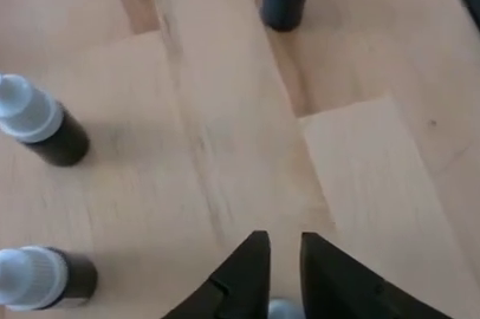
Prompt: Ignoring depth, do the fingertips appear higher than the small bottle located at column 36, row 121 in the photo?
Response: No.

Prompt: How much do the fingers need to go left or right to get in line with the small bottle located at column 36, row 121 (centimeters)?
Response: Should be 8 cm to the left.

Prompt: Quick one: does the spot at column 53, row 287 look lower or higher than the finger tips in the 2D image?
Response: The spot at column 53, row 287 is lower in the 2D image.

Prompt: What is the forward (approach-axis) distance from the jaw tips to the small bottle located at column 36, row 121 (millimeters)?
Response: Still 20 mm.

